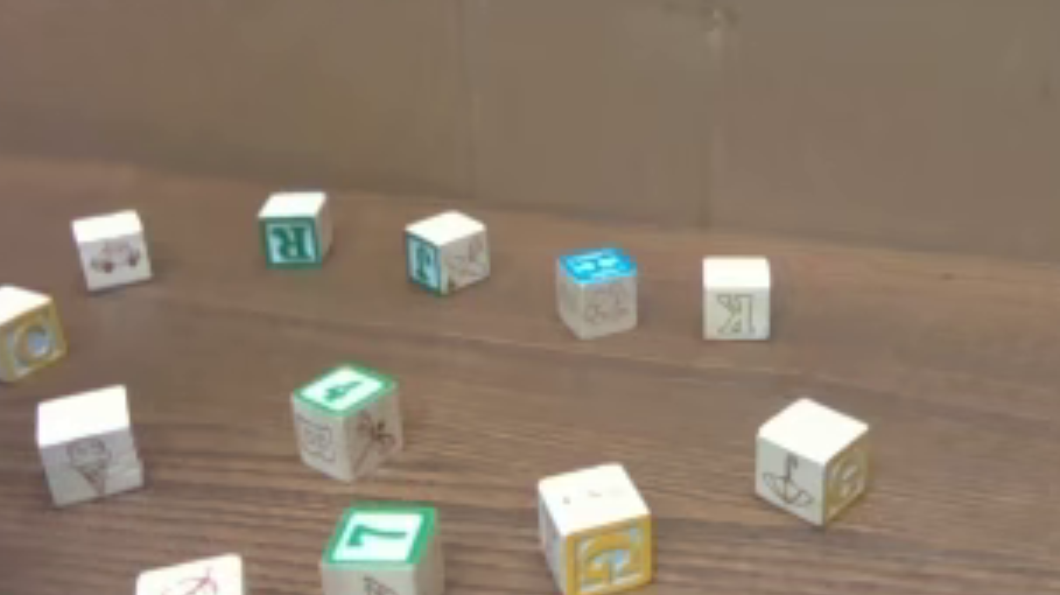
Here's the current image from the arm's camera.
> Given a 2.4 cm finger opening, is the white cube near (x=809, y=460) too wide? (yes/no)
Yes.
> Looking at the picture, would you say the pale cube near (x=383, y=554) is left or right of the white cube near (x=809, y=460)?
Left.
